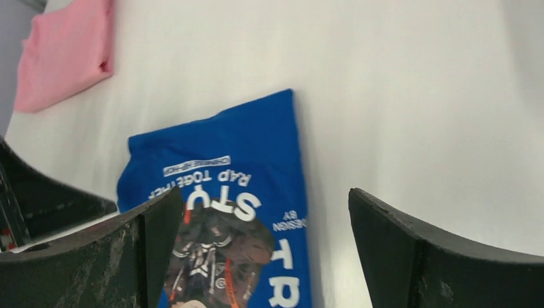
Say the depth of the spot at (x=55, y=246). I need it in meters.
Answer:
0.074 m
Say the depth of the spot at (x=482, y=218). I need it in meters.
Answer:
0.240 m
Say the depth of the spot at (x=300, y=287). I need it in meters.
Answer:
0.262 m
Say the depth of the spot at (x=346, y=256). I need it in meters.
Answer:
0.274 m
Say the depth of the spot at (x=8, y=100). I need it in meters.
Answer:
0.633 m
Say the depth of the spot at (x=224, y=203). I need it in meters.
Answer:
0.315 m
